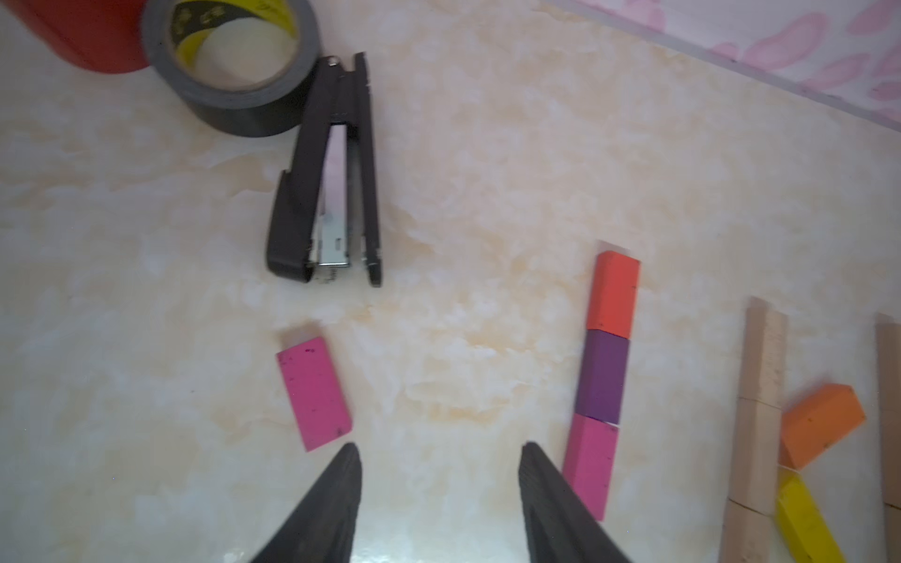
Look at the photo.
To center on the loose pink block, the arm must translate left.
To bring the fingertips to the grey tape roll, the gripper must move 6 inches left, 5 inches up and 8 inches forward.
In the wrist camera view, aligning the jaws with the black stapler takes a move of 3 inches left and 2 inches up.
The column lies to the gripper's right.
